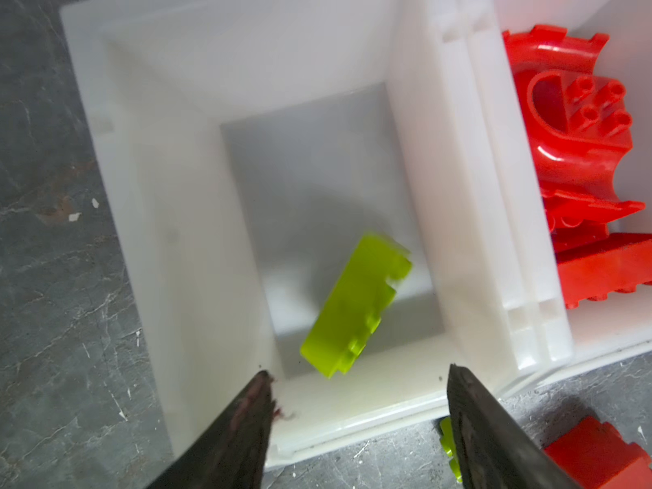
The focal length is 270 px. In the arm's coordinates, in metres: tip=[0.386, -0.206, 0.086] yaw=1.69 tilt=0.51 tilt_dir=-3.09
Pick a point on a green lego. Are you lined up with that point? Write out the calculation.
Green lego: pixel (362, 296)
Going straight down, the gripper lands at: (360, 355)
Gap right in the picture ≈ 0.000 m
Gap up in the picture ≈ 0.025 m
Picture right, in the arm's axes = (cos(yaw), sin(yaw)) = (cos(1.69), sin(1.69)) = (-0.119, 0.993)
Picture up, in the arm's axes = (-sin(yaw), cos(yaw)) = (-0.993, -0.119)
Move = gap right × picture right + gap up × picture up = 0.000 × (-0.119, 0.993) + 0.025 × (-0.993, -0.119) = (-0.025, -0.003) m
Goal = tip + move = (0.386, -0.206) + (-0.025, -0.003) = (0.361, -0.209) m
Distance to move = √((-0.025)² + (-0.003)²) = 0.025 m
Lined up (within 0.02 m)? 0.025 ≥ 0.02, so no
